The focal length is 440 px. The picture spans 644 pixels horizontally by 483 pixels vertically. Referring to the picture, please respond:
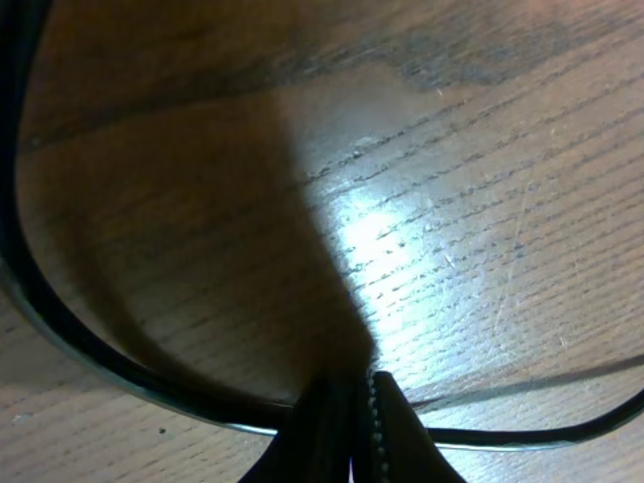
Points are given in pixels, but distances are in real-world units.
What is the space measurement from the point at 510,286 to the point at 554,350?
0.103ft

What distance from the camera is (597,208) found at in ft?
0.28

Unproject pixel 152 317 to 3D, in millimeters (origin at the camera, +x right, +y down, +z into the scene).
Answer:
(-29, 13, 75)

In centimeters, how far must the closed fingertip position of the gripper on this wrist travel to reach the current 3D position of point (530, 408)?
6.1

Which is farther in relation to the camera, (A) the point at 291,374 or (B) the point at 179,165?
(A) the point at 291,374

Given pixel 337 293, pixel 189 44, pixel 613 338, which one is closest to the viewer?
pixel 189 44

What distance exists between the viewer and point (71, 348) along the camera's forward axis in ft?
0.24

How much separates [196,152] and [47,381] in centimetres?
5.0

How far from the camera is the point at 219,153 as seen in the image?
63mm

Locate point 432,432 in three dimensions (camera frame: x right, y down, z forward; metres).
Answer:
(0.030, 0.051, 0.114)

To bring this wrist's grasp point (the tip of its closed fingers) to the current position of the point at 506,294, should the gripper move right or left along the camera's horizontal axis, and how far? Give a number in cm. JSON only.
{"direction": "right", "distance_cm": 3.5}

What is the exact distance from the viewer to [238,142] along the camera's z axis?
0.207 ft

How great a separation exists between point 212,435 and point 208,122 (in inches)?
2.67

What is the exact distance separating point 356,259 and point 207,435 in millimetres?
52

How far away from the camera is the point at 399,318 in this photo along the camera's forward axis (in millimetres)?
89

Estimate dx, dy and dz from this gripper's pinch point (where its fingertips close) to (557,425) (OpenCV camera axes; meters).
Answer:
(0.068, 0.023, 0.035)

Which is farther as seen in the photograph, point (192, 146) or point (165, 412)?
point (165, 412)

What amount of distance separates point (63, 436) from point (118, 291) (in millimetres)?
36

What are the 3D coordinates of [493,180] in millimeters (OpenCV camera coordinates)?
(31, -11, 76)

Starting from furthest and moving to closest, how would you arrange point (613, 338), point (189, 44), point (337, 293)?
1. point (613, 338)
2. point (337, 293)
3. point (189, 44)

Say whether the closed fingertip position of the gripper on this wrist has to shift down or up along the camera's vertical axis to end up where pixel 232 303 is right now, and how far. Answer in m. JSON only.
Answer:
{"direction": "up", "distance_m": 0.023}

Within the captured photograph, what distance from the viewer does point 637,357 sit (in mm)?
119

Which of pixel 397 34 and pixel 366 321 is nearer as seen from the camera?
pixel 397 34

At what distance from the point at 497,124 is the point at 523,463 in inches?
4.75

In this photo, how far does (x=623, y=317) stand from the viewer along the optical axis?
107 millimetres

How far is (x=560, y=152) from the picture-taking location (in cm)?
7.6

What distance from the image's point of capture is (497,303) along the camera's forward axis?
9.3cm
